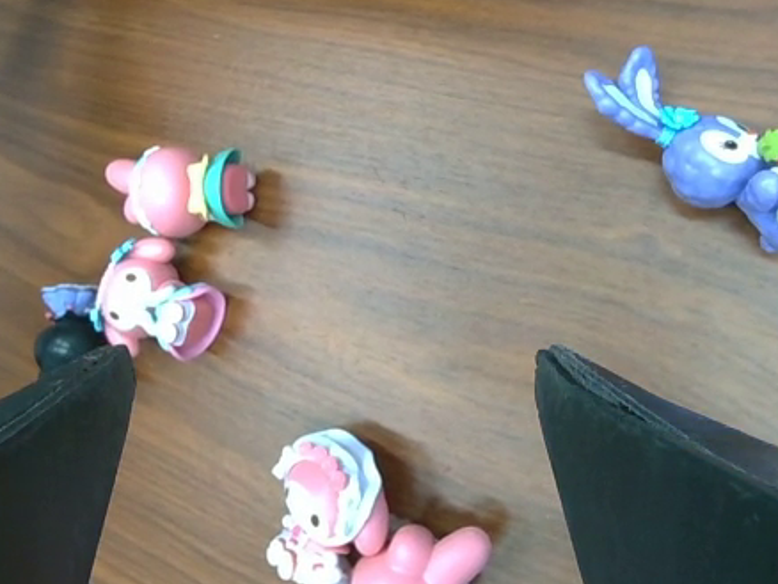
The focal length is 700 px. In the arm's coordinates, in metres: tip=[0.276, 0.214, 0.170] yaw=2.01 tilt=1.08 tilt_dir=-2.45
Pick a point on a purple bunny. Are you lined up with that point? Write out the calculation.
Purple bunny: pixel (718, 165)
Where the gripper would land, going straight down: (491, 368)
Gap right in the image ≈ 0.085 m
Gap up in the image ≈ 0.066 m
Image right, in the arm's axes = (cos(yaw), sin(yaw)) = (cos(2.01), sin(2.01)) = (-0.425, 0.905)
Image up, in the arm's axes = (-sin(yaw), cos(yaw)) = (-0.905, -0.425)
Move = gap right × image right + gap up × image up = 0.085 × (-0.425, 0.905) + 0.066 × (-0.905, -0.425) = (-0.096, 0.049) m
New position = tip + move = (0.276, 0.214) + (-0.096, 0.049) = (0.180, 0.263) m
Distance to move = √((-0.096)² + 0.049²) = 0.108 m
Lined up (within 0.02 m)? 0.108 ≥ 0.02, so no
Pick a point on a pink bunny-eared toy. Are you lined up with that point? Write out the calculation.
Pink bunny-eared toy: pixel (327, 473)
Where the gripper would land, going straight down: (491, 368)
Gap right in the image ≈ -0.058 m
Gap up in the image ≈ -0.041 m
Image right, in the arm's axes = (cos(yaw), sin(yaw)) = (cos(2.01), sin(2.01)) = (-0.425, 0.905)
Image up, in the arm's axes = (-sin(yaw), cos(yaw)) = (-0.905, -0.425)
Move = gap right × image right + gap up × image up = -0.058 × (-0.425, 0.905) + (-0.041) × (-0.905, -0.425) = (0.062, -0.035) m
New position = tip + move = (0.276, 0.214) + (0.062, -0.035) = (0.338, 0.179) m
Distance to move = √(0.062² + (-0.035)²) = 0.071 m
Lined up (within 0.02 m)? 0.071 ≥ 0.02, so no
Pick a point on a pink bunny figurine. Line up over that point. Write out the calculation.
Pink bunny figurine: pixel (176, 189)
Where the gripper would land, going straight down: (491, 368)
Gap right in the image ≈ -0.131 m
Gap up in the image ≈ 0.080 m
Image right, in the arm's axes = (cos(yaw), sin(yaw)) = (cos(2.01), sin(2.01)) = (-0.425, 0.905)
Image up, in the arm's axes = (-sin(yaw), cos(yaw)) = (-0.905, -0.425)
Move = gap right × image right + gap up × image up = -0.131 × (-0.425, 0.905) + 0.080 × (-0.905, -0.425) = (-0.017, -0.153) m
New position = tip + move = (0.276, 0.214) + (-0.017, -0.153) = (0.259, 0.061) m
Distance to move = √((-0.017)² + (-0.153)²) = 0.154 m
Lined up already (within 0.02 m)? 0.154 ≥ 0.02, so no
